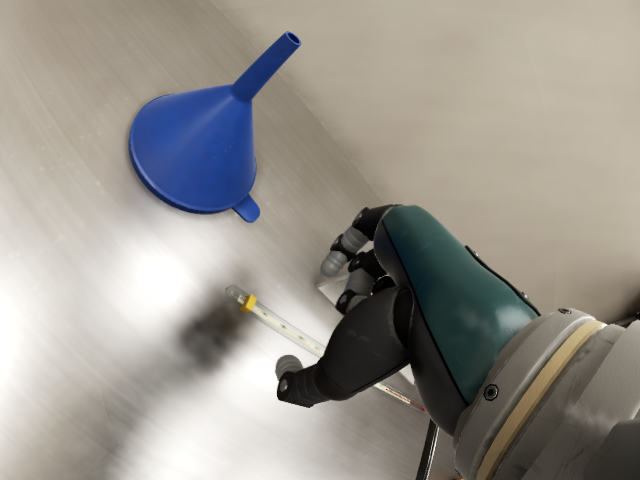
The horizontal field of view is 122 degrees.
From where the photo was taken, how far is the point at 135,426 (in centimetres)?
12.6

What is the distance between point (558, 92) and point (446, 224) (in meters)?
0.27

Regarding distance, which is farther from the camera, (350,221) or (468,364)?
(350,221)

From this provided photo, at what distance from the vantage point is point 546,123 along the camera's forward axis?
0.983 ft

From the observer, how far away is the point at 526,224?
1.306 feet

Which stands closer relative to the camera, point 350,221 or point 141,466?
point 141,466

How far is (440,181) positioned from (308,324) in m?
0.30

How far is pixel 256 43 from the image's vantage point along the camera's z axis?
1.236ft

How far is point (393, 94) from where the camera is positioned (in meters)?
0.36

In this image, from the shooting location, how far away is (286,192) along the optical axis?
286 mm

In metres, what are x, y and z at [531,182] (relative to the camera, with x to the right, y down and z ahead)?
(0.306, -0.083, 0.357)

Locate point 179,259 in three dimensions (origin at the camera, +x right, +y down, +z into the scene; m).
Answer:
(-0.094, 0.013, 0.187)

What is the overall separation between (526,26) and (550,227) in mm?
301

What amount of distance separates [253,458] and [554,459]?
0.20 meters

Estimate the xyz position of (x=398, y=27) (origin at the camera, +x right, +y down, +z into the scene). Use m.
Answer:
(0.098, -0.266, 0.304)

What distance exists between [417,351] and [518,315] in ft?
0.10

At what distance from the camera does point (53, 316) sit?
11.5 centimetres

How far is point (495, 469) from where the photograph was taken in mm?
45

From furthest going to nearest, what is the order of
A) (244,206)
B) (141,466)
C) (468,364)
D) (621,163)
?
(621,163) → (244,206) → (141,466) → (468,364)

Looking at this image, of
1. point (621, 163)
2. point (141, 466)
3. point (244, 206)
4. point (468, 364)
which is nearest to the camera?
point (468, 364)

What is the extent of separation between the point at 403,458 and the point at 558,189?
1.369 feet

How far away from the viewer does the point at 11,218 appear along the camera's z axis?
0.11 meters

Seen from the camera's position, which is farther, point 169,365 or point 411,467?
point 411,467
